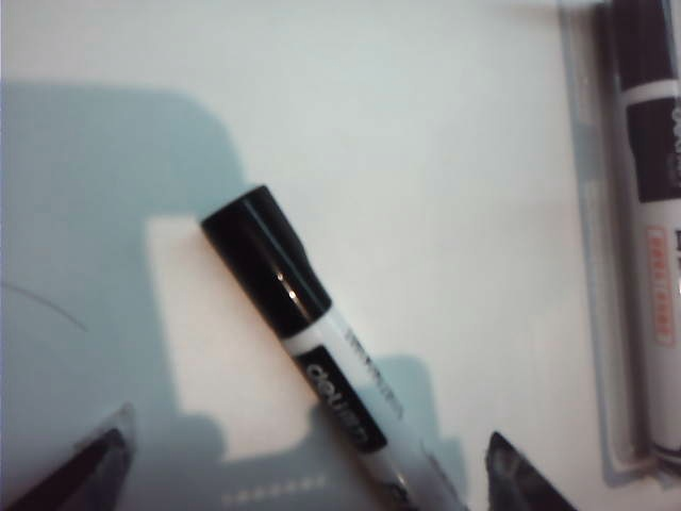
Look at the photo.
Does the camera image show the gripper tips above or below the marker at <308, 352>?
Below

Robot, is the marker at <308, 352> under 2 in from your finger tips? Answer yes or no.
Yes

